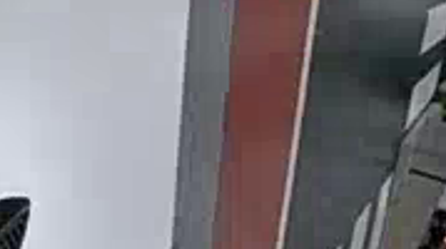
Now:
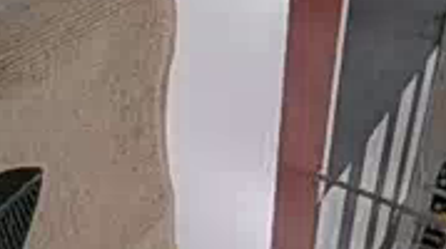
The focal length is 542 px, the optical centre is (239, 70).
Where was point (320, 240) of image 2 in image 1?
out of view
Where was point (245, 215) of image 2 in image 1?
out of view
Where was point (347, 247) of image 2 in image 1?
out of view
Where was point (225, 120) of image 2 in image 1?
out of view
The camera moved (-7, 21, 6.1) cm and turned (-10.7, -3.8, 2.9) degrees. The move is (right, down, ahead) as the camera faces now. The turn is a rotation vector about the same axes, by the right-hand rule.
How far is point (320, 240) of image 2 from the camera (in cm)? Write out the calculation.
Match in image 1: out of view, so can't triangulate
Depth by eye ≈ 409.5 cm
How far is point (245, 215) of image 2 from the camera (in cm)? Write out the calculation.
Match in image 1: out of view, so can't triangulate
Depth by eye ≈ 55.4 cm
